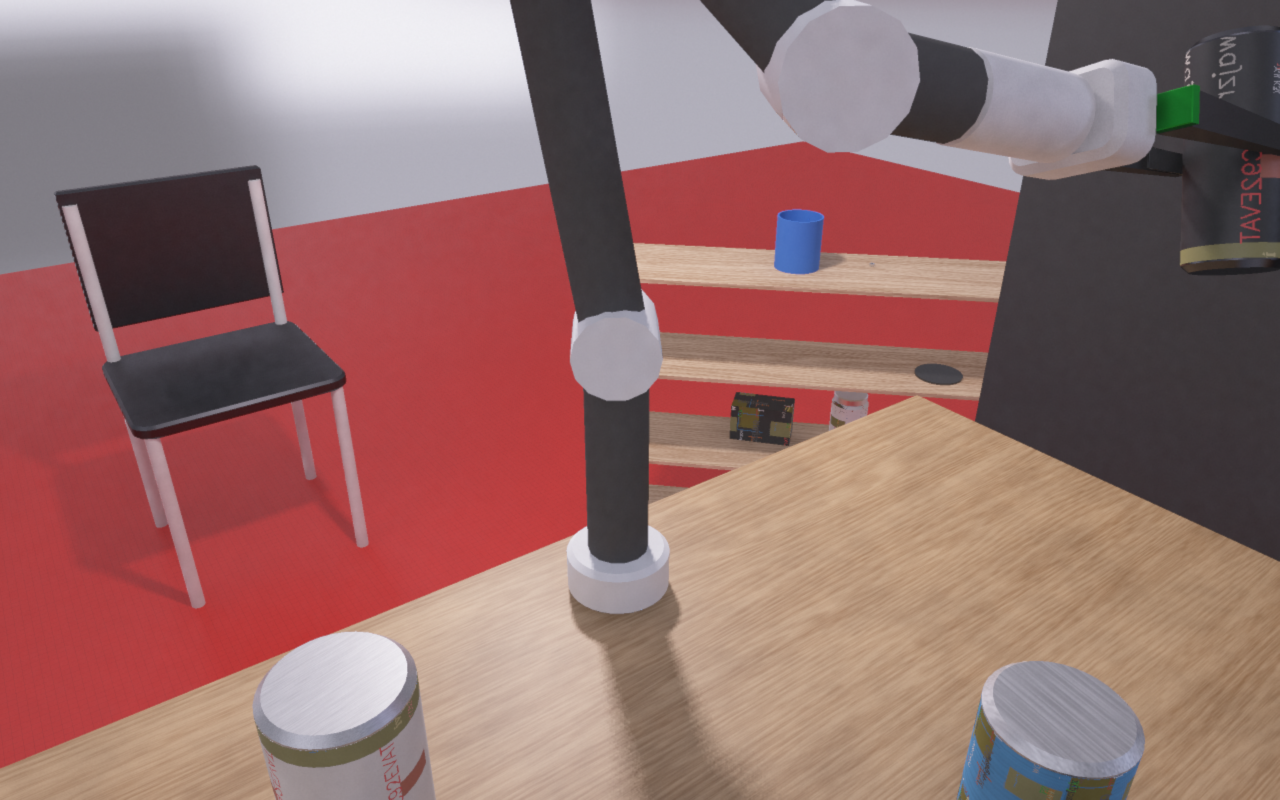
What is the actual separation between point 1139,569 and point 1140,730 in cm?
33.1

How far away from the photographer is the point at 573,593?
640 millimetres

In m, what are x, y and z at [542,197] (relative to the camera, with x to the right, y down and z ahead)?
(-0.550, -1.143, 5.119)

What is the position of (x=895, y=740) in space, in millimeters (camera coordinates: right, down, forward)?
(150, 200, 533)

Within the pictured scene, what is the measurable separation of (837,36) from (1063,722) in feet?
0.98

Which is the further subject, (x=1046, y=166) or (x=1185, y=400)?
(x=1185, y=400)

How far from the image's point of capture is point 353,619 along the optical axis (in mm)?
1986

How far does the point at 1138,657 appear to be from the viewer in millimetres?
595

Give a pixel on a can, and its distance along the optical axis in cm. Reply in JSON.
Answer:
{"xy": [1231, 177], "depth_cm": 50.9}

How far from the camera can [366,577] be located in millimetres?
2115

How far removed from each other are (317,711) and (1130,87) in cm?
47.3

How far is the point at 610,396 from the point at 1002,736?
0.28 meters

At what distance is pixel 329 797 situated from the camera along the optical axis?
0.41 metres

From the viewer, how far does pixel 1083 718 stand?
39.0cm

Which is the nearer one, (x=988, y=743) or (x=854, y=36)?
(x=854, y=36)

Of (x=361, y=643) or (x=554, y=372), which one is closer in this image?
(x=361, y=643)

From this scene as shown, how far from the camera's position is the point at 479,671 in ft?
1.91

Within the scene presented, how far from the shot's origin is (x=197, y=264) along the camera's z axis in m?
2.12
